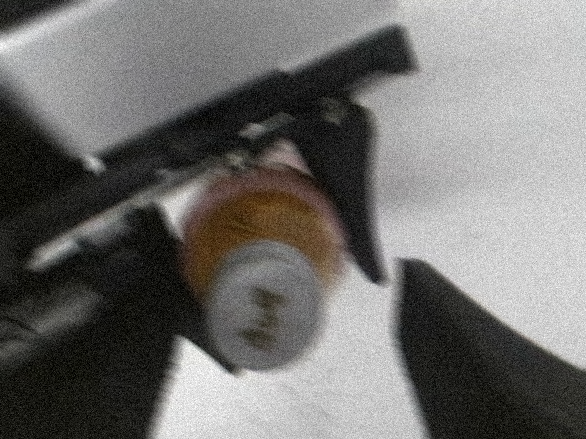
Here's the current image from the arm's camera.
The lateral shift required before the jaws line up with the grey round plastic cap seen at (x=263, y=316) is 7 mm left.
